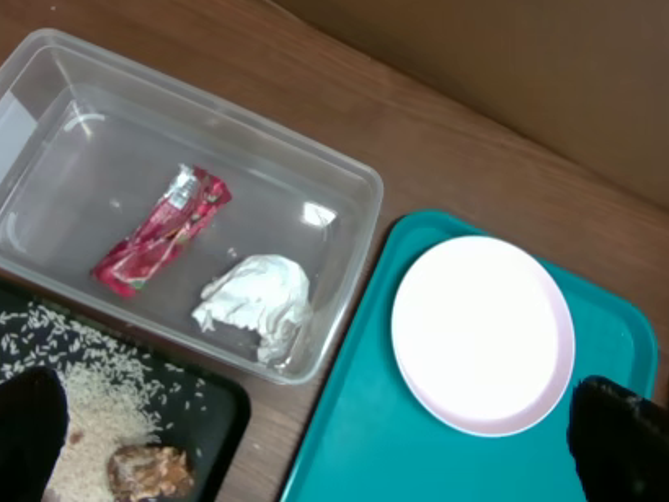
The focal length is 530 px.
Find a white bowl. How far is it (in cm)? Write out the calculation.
Location: (483, 336)
Opposite edges: (482, 237), (482, 435)
Size in pixels = 435 - 237 = 198 px
True size ≈ 18.9 cm
Distance from the camera = focal length · true size / size in pixels = 530 · 18.9 / 198 = 50.6 cm
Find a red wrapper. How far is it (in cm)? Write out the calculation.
Location: (196, 194)
Opposite edges: (114, 290), (211, 176)
Size in pixels = √((211 - 114)² + (290 - 176)²) = 150 px
True size ≈ 13.1 cm
Distance from the camera = focal length · true size / size in pixels = 530 · 13.1 / 150 = 46.3 cm
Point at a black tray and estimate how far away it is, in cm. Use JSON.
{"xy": [208, 429], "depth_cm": 45.7}
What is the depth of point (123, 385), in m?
0.46
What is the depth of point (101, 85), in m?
0.48
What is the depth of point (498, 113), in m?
0.59
